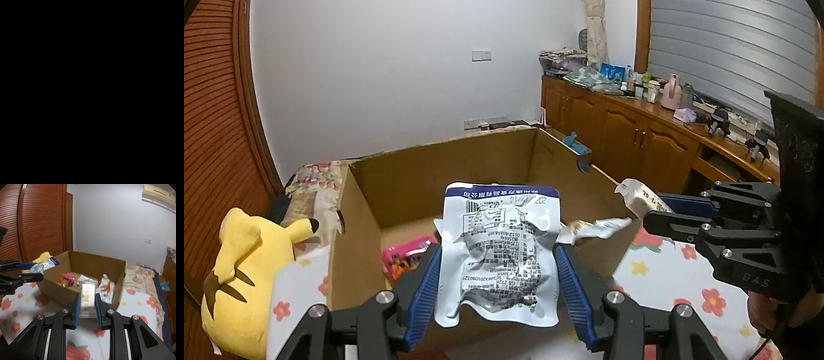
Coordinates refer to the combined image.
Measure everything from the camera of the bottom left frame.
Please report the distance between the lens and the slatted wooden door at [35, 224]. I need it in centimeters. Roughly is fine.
71 cm

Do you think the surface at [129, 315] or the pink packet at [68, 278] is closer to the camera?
The surface at [129, 315]

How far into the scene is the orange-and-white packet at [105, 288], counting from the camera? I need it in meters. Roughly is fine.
0.30 m

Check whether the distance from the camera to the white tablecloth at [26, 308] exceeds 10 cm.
Yes

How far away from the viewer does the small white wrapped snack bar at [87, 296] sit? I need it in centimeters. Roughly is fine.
11 cm

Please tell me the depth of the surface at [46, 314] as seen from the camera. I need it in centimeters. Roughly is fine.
24 cm

